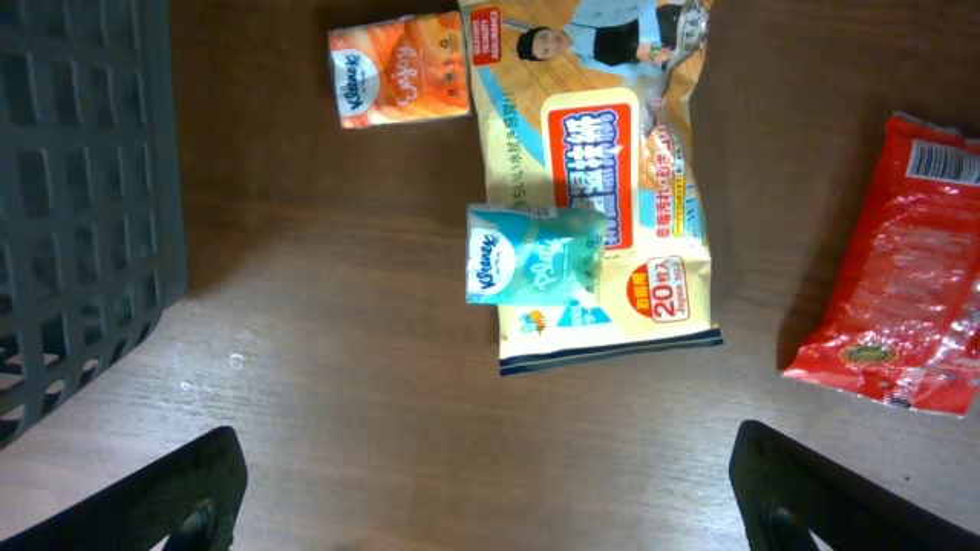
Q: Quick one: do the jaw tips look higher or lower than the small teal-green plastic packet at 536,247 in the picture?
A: Lower.
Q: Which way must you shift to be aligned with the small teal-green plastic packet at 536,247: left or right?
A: Right.
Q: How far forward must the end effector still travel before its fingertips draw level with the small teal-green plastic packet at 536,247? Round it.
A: Around 17 centimeters.
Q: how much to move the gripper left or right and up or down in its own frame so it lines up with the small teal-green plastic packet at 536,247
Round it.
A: 2 centimeters right, 3 centimeters down.
